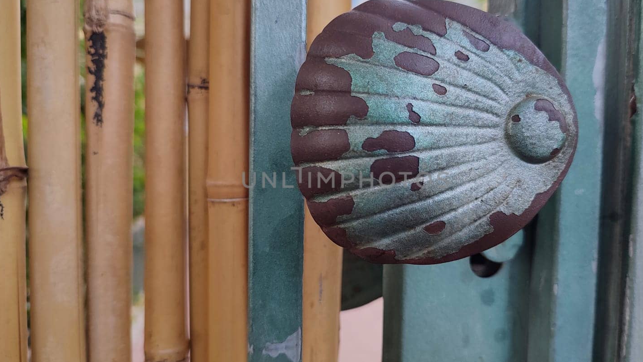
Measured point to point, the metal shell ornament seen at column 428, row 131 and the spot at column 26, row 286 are 17 centimeters apart.
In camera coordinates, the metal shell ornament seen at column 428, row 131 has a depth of 13 centimeters.
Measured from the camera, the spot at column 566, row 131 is 14 centimeters away.
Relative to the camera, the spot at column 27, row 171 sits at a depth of 18 centimeters.
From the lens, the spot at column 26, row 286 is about 18 centimeters away.
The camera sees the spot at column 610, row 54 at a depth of 17 centimeters.
